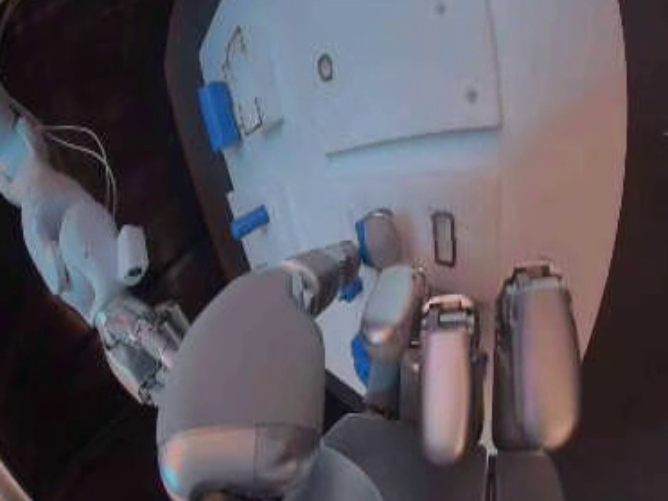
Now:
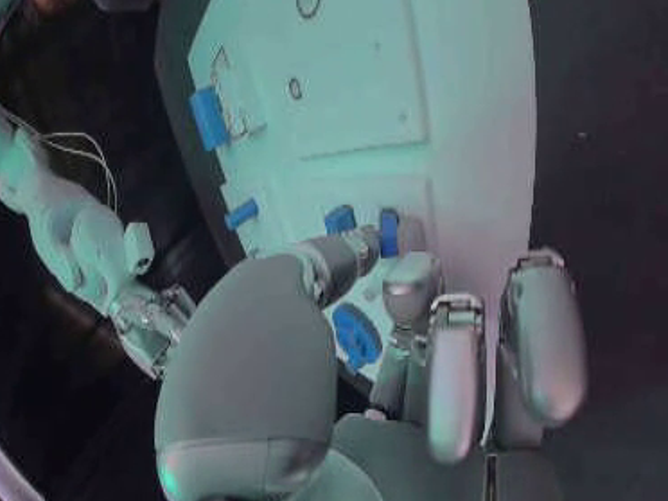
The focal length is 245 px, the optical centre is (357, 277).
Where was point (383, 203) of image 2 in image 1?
[434, 206]
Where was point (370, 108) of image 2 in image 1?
[428, 85]
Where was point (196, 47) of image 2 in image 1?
[210, 36]
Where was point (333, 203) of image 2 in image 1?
[365, 208]
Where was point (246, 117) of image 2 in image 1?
[262, 110]
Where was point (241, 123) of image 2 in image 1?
[255, 118]
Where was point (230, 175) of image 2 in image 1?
[238, 179]
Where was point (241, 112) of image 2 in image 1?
[256, 104]
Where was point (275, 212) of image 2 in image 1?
[289, 221]
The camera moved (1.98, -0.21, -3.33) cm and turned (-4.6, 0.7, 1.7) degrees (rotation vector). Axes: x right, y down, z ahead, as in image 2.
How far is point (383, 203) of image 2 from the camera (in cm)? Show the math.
In image 1: (434, 206)
Lens distortion: too large to triangulate
Depth ≈ 14.6 cm
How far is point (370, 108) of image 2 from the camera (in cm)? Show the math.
In image 1: (428, 85)
Lens distortion: too large to triangulate
Depth ≈ 11.8 cm
